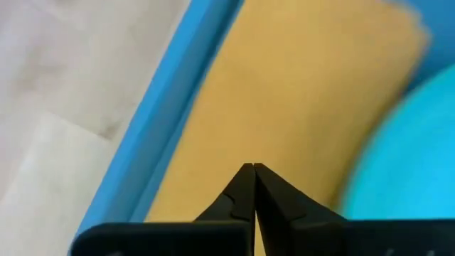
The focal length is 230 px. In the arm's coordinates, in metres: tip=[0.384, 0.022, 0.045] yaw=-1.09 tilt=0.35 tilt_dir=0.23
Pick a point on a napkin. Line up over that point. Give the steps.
Napkin: pixel (285, 92)
Spot straight below the gripper: (239, 159)
Offset right in the picture ≈ 0.030 m
Offset up in the picture ≈ 0.043 m
Picture right, in the arm's axes = (cos(yaw), sin(yaw)) = (cos(-1.09), sin(-1.09)) = (0.462, -0.887)
Picture up, in the arm's axes = (-sin(yaw), cos(yaw)) = (0.887, 0.462)
Move = offset right · picture right + offset up · picture up = 0.030 · (0.462, -0.887) + 0.043 · (0.887, 0.462) = (0.052, -0.007) m
Target = tip + move = (0.384, 0.022) + (0.052, -0.007) = (0.436, 0.015) m
Length of the move = √(0.052² + (-0.007)²) = 0.052 m
Lined up before moving (within 0.02 m)? 0.052 ≥ 0.02, so no
